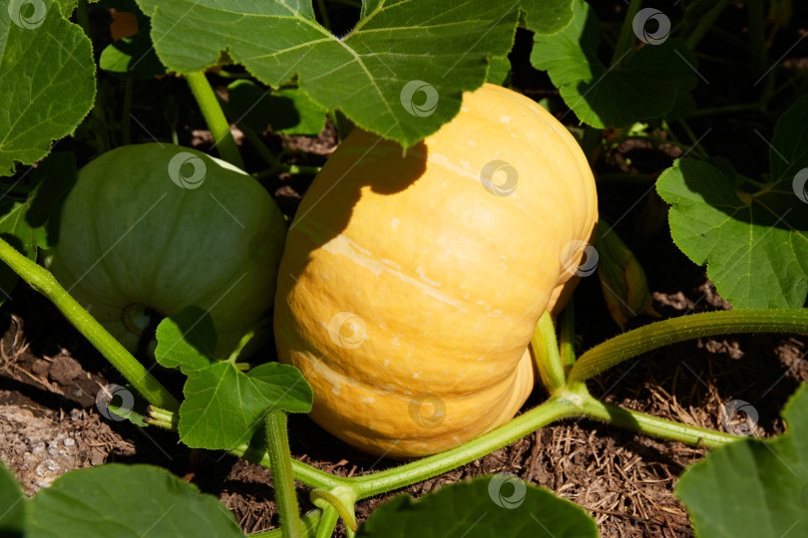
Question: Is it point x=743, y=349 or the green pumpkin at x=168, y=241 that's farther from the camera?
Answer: Point x=743, y=349.

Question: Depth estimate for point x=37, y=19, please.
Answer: 31.5 in.

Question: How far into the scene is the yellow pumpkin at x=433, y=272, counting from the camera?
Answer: 31.4 in.

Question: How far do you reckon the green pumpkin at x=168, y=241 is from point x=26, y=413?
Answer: 7.8 in.

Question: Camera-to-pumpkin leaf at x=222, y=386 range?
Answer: 31.5 in.

